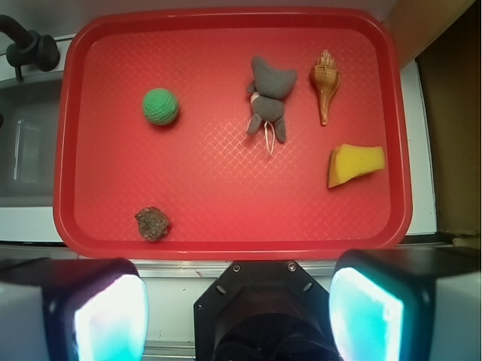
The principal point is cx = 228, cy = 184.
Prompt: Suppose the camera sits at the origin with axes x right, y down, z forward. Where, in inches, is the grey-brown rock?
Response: (-3.3, 1.8, 11.0)

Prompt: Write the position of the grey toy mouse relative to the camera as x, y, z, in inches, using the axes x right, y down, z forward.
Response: (1.8, -3.9, 11.2)

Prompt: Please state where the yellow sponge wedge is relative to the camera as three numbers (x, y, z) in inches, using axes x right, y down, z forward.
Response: (5.7, -0.9, 11.1)

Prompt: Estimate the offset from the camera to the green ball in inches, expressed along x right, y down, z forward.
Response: (-3.1, -3.5, 11.2)

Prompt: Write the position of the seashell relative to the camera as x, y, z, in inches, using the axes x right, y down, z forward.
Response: (4.6, -4.8, 11.5)

